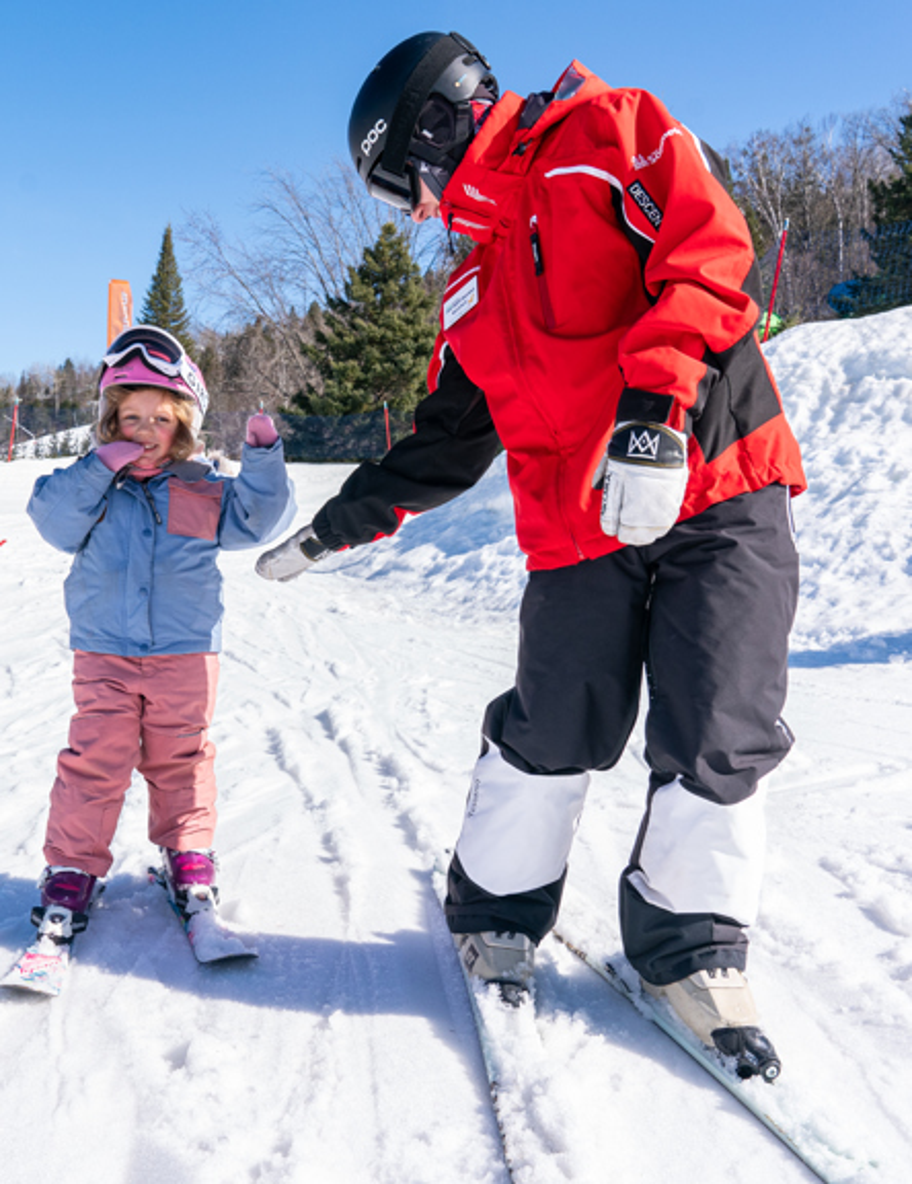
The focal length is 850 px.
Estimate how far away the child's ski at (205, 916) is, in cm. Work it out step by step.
Edges: (150, 866), (232, 961)
Actual size ≈ 28.0 cm
Size in the image = √((232 − 150)² + (961 − 866)²) = 125 px
Distance from the camera = focal length × actual size / size in the image = 850 × 28.0 / 125 = 190.4 cm
